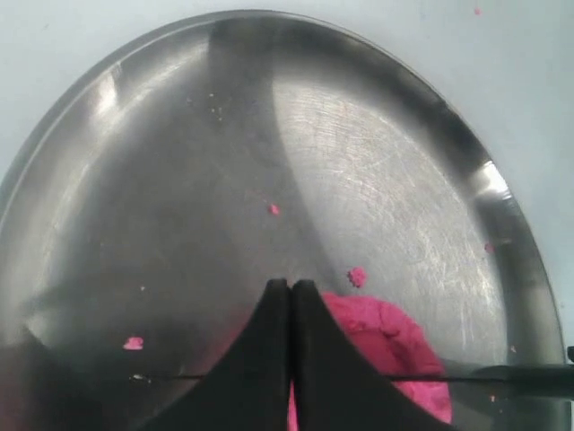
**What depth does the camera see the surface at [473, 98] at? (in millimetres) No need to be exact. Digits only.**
283

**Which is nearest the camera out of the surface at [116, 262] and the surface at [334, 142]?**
surface at [116, 262]

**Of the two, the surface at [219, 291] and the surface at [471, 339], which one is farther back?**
surface at [471, 339]

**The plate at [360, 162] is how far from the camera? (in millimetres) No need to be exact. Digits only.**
213

